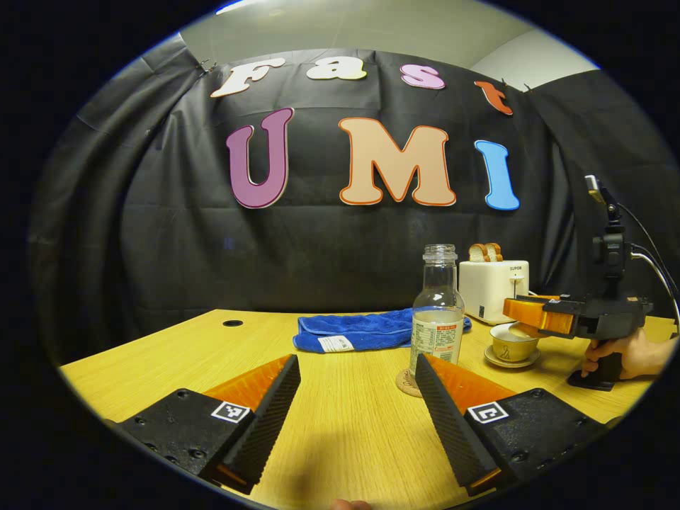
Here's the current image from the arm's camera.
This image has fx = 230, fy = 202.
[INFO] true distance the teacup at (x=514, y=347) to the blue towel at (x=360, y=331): 29.3 centimeters
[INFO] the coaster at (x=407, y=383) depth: 24.6 centimeters
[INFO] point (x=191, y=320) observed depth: 53.0 centimeters
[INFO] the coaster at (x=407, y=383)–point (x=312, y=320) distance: 25.8 centimeters
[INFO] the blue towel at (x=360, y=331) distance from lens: 43.1 centimeters
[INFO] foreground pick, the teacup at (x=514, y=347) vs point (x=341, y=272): the teacup at (x=514, y=347)
